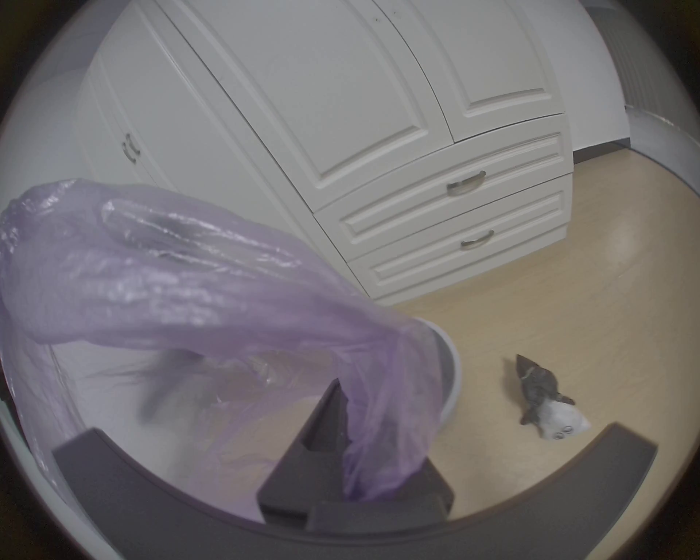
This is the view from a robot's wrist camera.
Measured in 3D, the distance from the spot at (x=433, y=257) to the spot at (x=223, y=168) is 663 mm.
The camera sees the spot at (x=458, y=214) at a depth of 461 mm.
Between the spot at (x=299, y=189) and the spot at (x=403, y=120), the more distant from the lens is the spot at (x=299, y=189).
Between the spot at (x=499, y=274) and the spot at (x=223, y=168), the nearer to the camera turns out to be the spot at (x=223, y=168).
